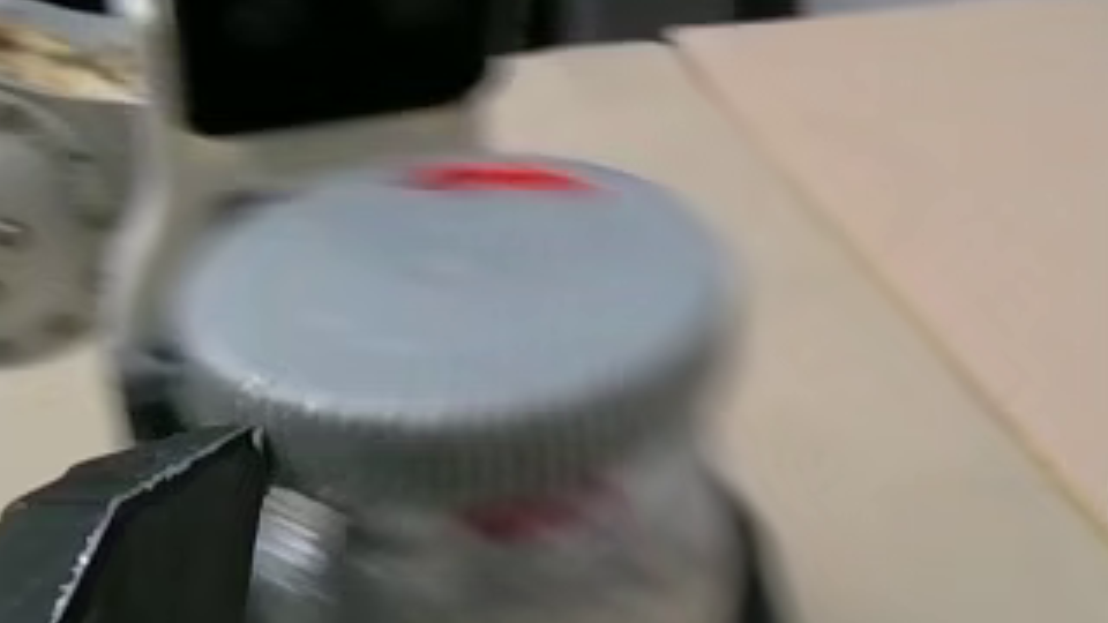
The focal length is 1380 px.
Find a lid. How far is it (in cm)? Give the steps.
Pixel: (441, 330)
Opposite edges: (178, 340), (728, 324)
Span in the image = √((728 − 178)² + (340 − 324)²) = 550 px
True span ≈ 4.6 cm
Distance = focal length × true span / span in the image = 1380 × 4.6 / 550 = 11.5 cm
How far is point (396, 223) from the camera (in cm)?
13.2
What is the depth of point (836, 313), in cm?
47.9
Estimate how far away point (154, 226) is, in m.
0.192
